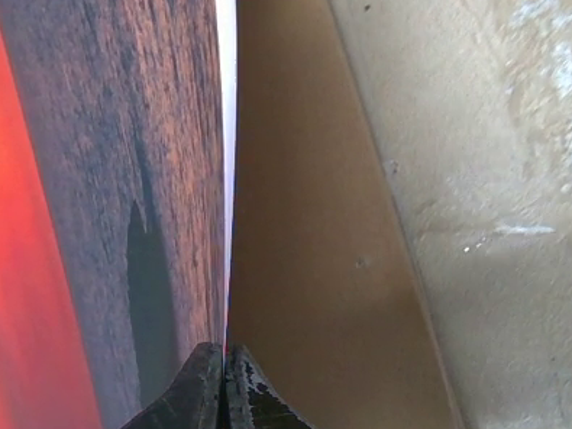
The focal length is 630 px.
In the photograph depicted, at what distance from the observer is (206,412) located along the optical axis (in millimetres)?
96

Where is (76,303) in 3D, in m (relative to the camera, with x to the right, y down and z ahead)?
(-0.089, 0.038, 0.259)

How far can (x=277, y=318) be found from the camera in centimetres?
19.8

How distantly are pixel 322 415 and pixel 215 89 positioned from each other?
4.13 inches

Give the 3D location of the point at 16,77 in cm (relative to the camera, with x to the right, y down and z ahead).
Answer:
(-11.3, -5.7, 25.8)

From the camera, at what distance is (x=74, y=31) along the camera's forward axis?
233mm

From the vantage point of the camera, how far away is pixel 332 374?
18.8 cm

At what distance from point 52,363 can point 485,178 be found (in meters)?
0.209

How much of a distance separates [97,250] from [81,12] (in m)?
0.089

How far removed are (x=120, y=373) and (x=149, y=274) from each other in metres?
0.049

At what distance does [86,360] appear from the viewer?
0.854 ft

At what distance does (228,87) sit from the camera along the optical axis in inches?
7.47

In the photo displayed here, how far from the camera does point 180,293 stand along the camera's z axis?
222mm

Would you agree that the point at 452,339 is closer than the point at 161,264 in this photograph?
Yes

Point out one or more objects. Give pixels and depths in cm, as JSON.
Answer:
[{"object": "board", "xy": [317, 260], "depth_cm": 18.7}, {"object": "thin sheet", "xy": [41, 189], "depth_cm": 26.0}]

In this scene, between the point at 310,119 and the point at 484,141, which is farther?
the point at 310,119

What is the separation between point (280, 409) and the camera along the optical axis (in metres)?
0.099

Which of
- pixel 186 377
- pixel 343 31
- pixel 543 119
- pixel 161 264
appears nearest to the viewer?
pixel 186 377
